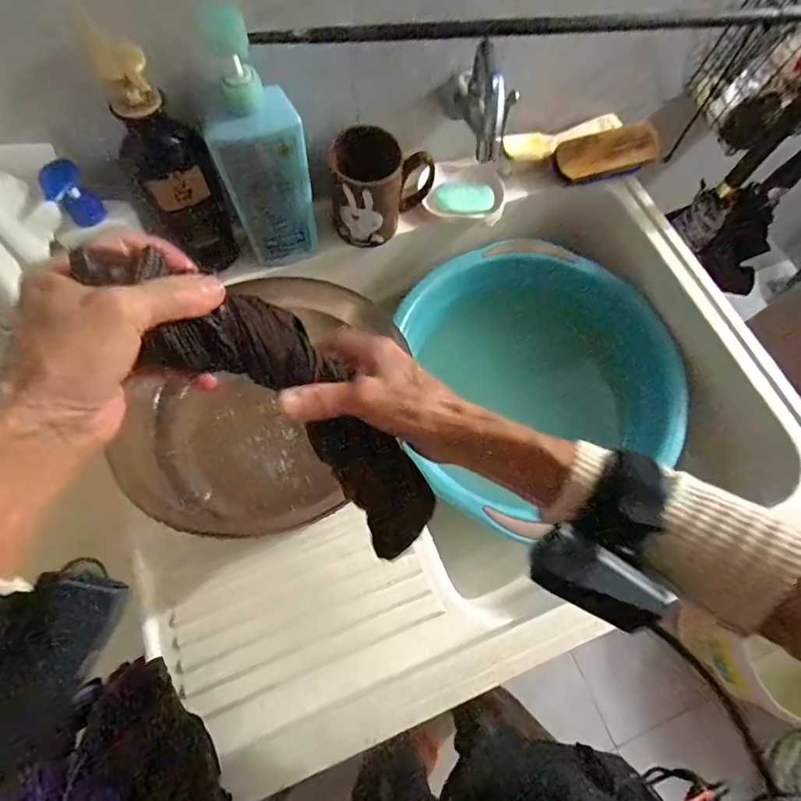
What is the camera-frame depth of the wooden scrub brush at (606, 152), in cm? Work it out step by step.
Edges: (553, 165), (659, 140)
Real size across the view ≈ 14.4 cm
Size in the image = sqrt((659 - 553)^2 + (165 - 140)^2) = 109 px
Focal length ≈ 490 px
Distance from the camera = focal length * real size / size in the image = 490 * 14.4 / 109 = 64.7 cm
